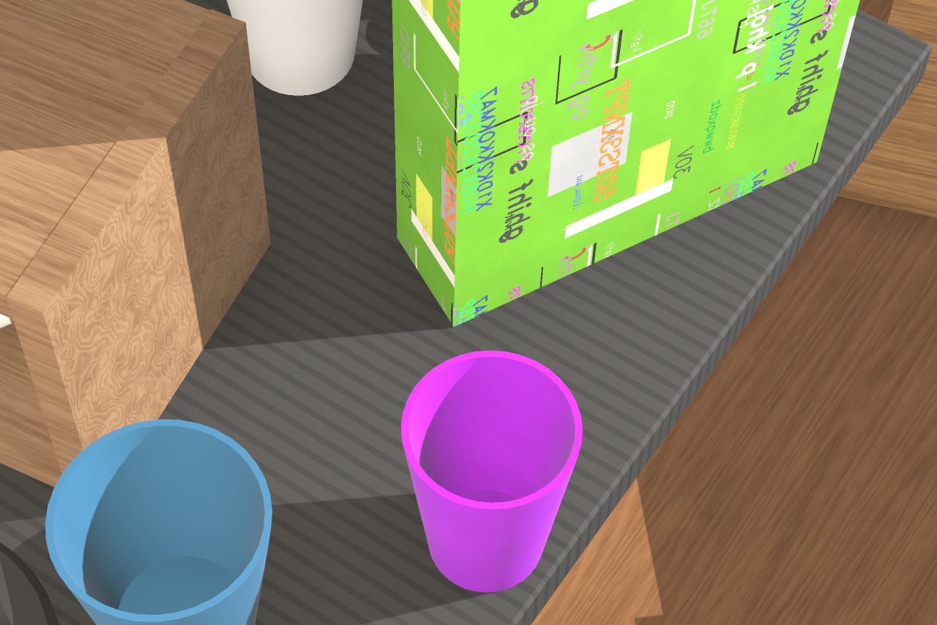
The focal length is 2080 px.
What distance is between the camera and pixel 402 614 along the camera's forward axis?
91.2 cm

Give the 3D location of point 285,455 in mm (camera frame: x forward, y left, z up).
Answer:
(953, 84, -66)

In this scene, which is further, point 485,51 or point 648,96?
point 648,96

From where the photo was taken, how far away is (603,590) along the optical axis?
5.995 ft

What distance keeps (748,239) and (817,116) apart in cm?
6.8

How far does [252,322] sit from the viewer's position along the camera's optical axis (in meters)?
0.991

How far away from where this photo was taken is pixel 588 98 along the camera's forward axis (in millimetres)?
892

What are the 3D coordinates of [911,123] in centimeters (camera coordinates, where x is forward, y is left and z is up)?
(193.7, -41.2, 17.6)

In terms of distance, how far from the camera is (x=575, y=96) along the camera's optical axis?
0.886 metres

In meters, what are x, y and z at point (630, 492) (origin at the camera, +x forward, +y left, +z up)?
(1.880, -0.146, -0.163)

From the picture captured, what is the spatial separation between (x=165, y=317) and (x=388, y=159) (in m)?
0.174

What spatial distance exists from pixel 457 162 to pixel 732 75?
14.3cm

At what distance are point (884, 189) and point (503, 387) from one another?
4.014 feet

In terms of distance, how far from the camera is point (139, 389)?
92.5 centimetres

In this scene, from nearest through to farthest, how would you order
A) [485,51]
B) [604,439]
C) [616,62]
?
[485,51], [616,62], [604,439]

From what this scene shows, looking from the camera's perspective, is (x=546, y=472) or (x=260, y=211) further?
(x=260, y=211)

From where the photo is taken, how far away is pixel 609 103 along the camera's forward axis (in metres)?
0.904

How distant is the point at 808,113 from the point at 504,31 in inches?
9.23

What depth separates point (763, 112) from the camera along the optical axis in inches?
38.53

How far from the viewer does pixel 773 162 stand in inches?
40.30

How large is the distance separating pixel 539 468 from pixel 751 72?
0.205 m

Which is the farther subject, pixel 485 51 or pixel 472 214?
pixel 472 214

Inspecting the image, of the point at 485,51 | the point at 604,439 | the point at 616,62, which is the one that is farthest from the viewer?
the point at 604,439
